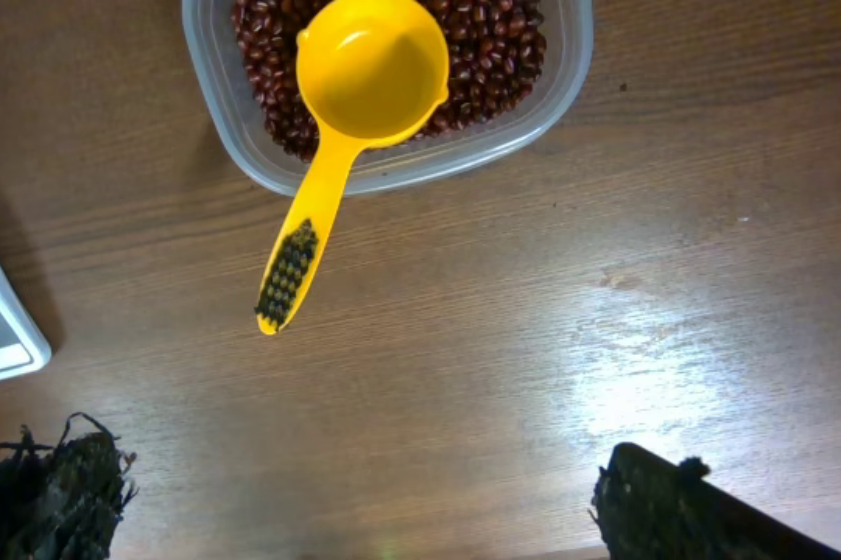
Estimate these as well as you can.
Input: how far to strafe and how far to raise or lower to aim at the yellow scoop
Use centimeters. Leave out the unit. Use signs: + is right and up.
Output: [+0.2, +7.3]
